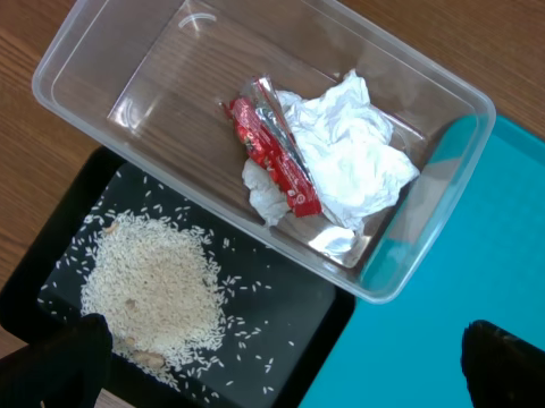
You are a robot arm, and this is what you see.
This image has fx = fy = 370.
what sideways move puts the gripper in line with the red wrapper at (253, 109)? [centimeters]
Left 3 centimeters
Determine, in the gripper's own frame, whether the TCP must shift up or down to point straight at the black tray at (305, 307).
Down
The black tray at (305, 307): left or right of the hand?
Right
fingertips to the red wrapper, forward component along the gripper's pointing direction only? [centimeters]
26 centimeters
